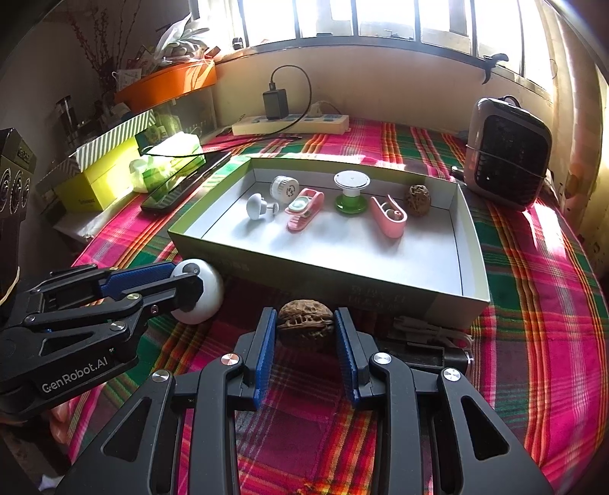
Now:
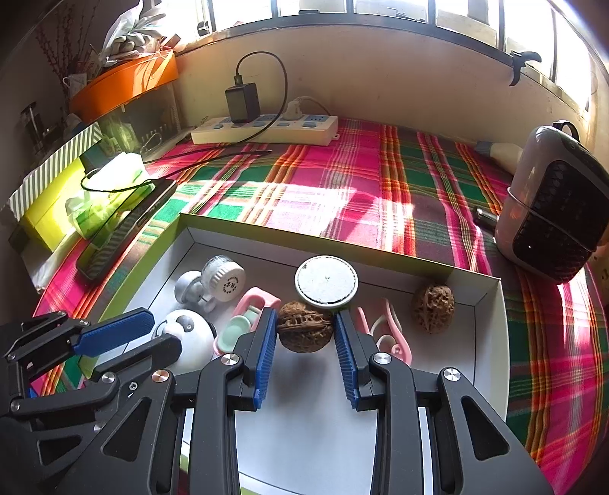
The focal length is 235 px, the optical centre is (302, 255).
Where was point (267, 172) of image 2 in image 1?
[301, 148]
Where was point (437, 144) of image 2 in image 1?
[426, 134]
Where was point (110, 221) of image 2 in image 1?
[170, 181]
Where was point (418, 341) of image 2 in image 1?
[411, 221]
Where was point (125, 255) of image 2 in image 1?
[192, 195]
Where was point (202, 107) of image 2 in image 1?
[235, 109]
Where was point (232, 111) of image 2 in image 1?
[268, 109]
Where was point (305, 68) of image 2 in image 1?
[322, 79]
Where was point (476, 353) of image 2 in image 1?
[454, 231]
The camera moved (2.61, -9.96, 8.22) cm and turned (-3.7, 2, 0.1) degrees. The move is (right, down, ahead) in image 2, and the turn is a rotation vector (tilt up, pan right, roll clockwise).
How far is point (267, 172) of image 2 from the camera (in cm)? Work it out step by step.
Same point in image 1: (301, 148)
Lens distortion: too large to triangulate
Estimated depth ≈ 25.9 cm
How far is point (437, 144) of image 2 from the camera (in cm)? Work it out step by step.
Same point in image 1: (426, 134)
Lens distortion: too large to triangulate
Estimated depth ≈ 31.5 cm
